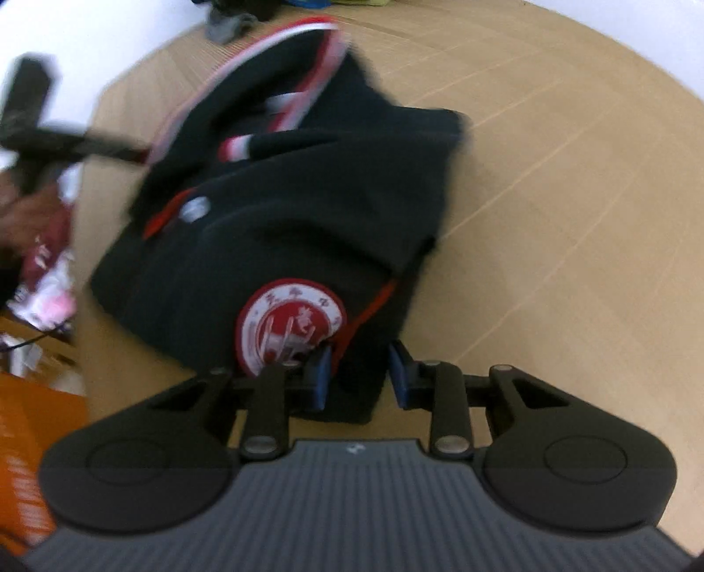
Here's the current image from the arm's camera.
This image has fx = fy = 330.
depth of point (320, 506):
44 mm
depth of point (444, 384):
88 mm
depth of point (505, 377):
87 mm
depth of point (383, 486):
48 mm
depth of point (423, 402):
97 mm
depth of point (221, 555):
32 mm
